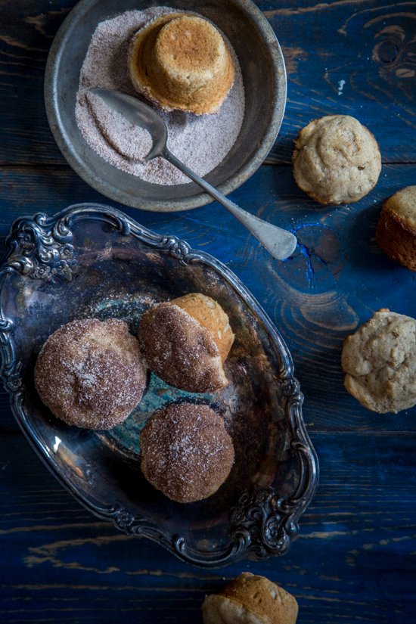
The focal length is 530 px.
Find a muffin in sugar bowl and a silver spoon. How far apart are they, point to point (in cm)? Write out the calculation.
Muffin in sugar bowl: pixel (181, 63), depth ≈ 31.4 cm
Silver spoon: pixel (159, 149), depth ≈ 32.9 cm
Offset in the image plane ≈ 4.8 cm
Depth offset = 32.9 - 31.4 = 1.5 cm
Total distance = sqrt(offset in the image plane^2 + depth offset^2) = sqrt(4.8^2 + 1.5^2) = 5.0 cm
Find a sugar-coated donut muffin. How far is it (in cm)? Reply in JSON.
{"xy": [91, 373], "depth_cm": 30.6}
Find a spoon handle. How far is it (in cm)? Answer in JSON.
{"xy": [253, 223], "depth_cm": 32.4}
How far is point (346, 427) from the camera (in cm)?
36.0
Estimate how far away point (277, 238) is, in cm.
32.9
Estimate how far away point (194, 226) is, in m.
0.35
